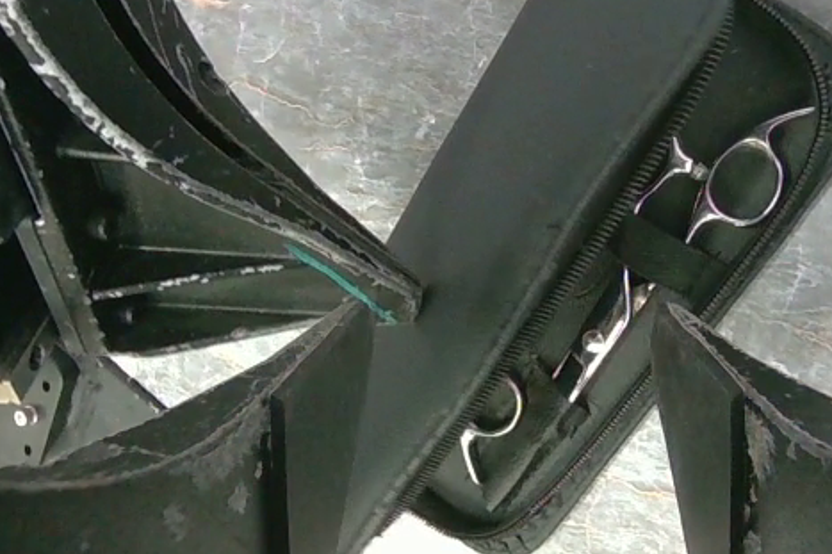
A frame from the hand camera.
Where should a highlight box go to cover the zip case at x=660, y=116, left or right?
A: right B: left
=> A
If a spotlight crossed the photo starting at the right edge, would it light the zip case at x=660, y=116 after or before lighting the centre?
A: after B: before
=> B
